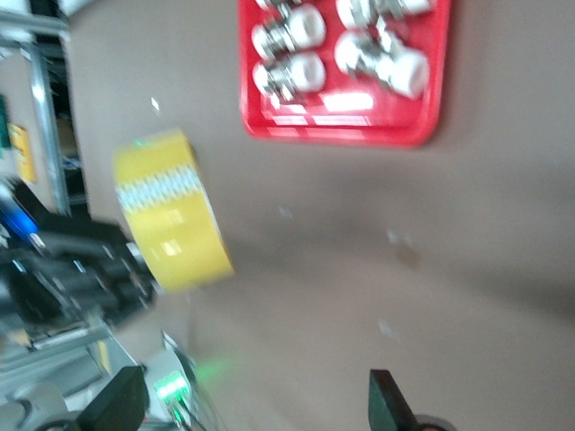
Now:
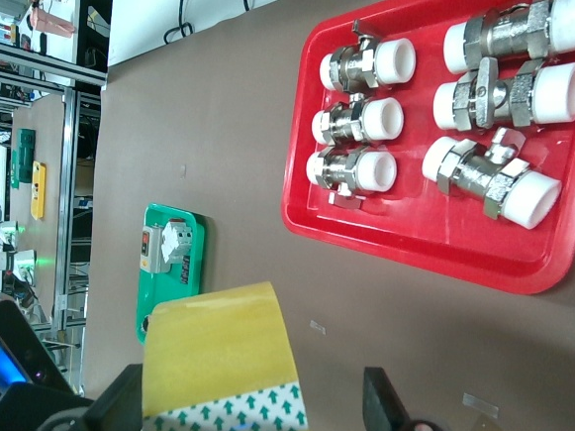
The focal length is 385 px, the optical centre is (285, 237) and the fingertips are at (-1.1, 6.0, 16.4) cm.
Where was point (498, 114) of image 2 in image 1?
[381, 11]
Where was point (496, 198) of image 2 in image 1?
[385, 78]
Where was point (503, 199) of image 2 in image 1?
[389, 78]
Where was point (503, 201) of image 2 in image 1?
[390, 79]
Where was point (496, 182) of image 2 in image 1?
[384, 65]
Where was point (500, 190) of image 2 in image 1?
[386, 71]
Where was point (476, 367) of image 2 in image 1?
[393, 210]
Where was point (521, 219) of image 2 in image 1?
[405, 91]
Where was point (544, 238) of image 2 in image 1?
[421, 101]
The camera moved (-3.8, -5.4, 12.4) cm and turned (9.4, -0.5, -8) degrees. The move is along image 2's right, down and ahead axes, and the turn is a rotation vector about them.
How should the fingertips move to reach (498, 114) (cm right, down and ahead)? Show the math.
Match in image 1: (381, 11)
Lens distortion: small
Corrected for the turn = (381, 11) rotated by (-9.4, 0.5, 8) degrees = (402, 103)
Parallax in x = 402 − 498 = -96 px
Pixels from centre = 402 − 285 = 117 px
Depth = (focal length × move right − pixels from centre × move ahead) / parallax = (385 × (-3.8) − 117 × 12.4) / (-96) = (-1463 − 1450.8) / (-96) = -2913.8 / (-96) = 30.4 cm
Right of the camera ≈ 17.1 cm
Down from the camera ≈ -9.8 cm
From the fingertips = (right, down, depth) − fingertips = (17.1, -9.8, 30.4) − (-1.1, 6.0, 16.4) = (18.2, -15.8, 14.0) cm
Between the fingers? no
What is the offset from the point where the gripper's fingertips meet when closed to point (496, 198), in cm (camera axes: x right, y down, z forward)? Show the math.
Match in image 1: (385, 78)
Lens distortion: small
Corrected for the turn = (385, 78) rotated by (-9.4, 0.5, 8) degrees = (400, 162)
Parallax in x = 400 − 496 = -96 px
Pixels from centre = 400 − 285 = 115 px
Depth = (focal length × move right − pixels from centre × move ahead) / parallax = (385 × (-3.8) − 115 × 12.4) / (-96) = (-1463 − 1426) / (-96) = -2889 / (-96) = 30.1 cm
Right of the camera ≈ 16.7 cm
Down from the camera ≈ -3.1 cm
From the fingertips = (right, down, depth) − fingertips = (16.7, -3.1, 30.1) − (-1.1, 6.0, 16.4) = (17.8, -9.1, 13.7) cm
Between the fingers? no
